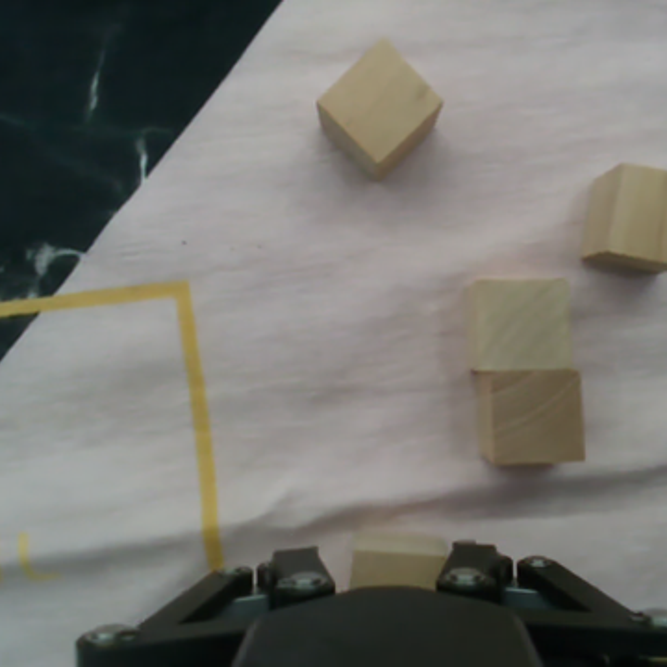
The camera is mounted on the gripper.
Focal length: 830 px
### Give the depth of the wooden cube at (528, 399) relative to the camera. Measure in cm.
~27.0 cm

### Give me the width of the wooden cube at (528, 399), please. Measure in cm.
~3.4 cm

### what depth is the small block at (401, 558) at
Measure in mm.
~270 mm

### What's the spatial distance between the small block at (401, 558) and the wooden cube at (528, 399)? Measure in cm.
~6.6 cm

